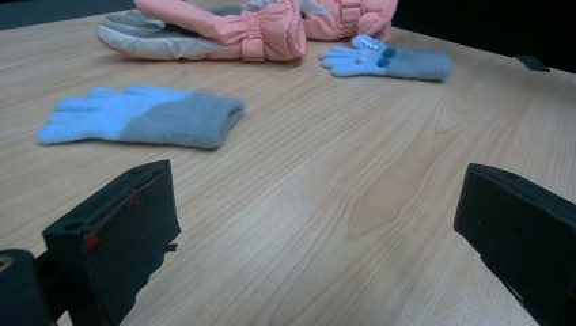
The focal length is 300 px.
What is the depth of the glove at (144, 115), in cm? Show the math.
Real size ≈ 13.7 cm
Endpoints: (51, 114), (240, 118)
Size in the image = √((240 - 51)² + (118 - 114)²) = 189 px
Depth = focal length × real size / size in the image = 300 × 13.7 / 189 = 21.7 cm
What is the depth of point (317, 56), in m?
0.34
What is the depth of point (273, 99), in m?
0.26
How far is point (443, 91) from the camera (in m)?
0.29
